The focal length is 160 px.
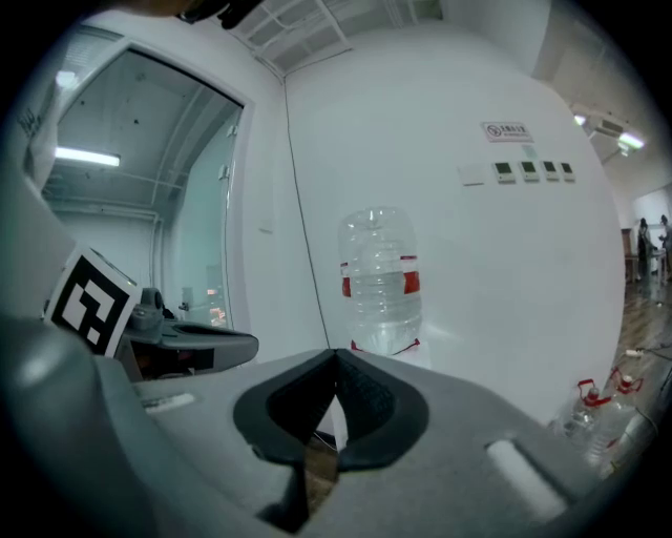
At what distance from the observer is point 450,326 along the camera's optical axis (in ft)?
1.702

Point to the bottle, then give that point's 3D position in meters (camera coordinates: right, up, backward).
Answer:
(381, 277), at (0.119, -0.023, -0.407)

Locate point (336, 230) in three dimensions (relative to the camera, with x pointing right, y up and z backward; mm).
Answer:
(0, 181, -725)

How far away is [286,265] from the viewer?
86.0 centimetres

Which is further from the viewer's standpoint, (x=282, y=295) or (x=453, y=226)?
(x=282, y=295)

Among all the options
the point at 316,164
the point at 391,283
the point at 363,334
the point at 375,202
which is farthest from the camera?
the point at 316,164

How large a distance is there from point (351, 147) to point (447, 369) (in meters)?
1.114

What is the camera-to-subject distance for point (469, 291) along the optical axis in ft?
1.605

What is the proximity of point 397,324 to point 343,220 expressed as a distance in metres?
0.353

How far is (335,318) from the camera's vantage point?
731mm

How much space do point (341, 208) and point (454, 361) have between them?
0.831m

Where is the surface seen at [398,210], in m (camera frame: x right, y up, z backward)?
(0.183, 0.174, -0.434)

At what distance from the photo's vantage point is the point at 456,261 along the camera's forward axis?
51.4 cm

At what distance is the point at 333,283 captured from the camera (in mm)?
734

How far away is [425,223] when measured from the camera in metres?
0.560

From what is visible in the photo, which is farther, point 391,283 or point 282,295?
point 282,295

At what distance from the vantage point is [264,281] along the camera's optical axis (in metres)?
0.807

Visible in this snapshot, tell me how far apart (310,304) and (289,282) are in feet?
0.582
